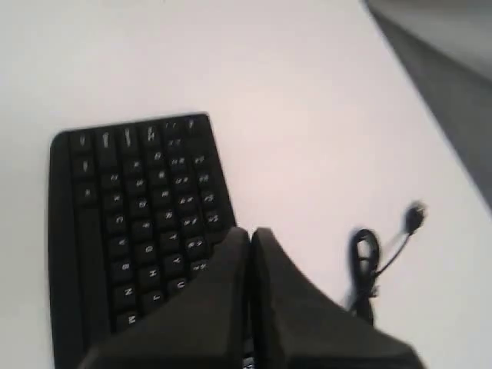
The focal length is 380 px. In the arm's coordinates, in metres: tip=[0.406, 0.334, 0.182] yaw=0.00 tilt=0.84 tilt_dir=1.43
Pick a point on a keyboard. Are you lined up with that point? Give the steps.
Keyboard: at (131, 216)
Going straight down, the gripper lands at: (199, 329)
Gap right in the image ≈ -0.063 m
Gap up in the image ≈ 0.082 m
Image right, in the arm's axes = (cos(yaw), sin(yaw)) = (cos(0.00), sin(0.00)) = (1.000, 0.000)
Image up, in the arm's axes = (-sin(yaw), cos(yaw)) = (0.000, 1.000)
Move = gap right × image right + gap up × image up = -0.063 × (1.000, 0.000) + 0.082 × (0.000, 1.000) = (-0.063, 0.082) m
Target = tip + move = (0.406, 0.334) + (-0.063, 0.082) = (0.343, 0.416) m
Length of the move = √((-0.063)² + 0.082²) = 0.103 m
Lined up (within 0.02 m)? 0.103 ≥ 0.02, so no
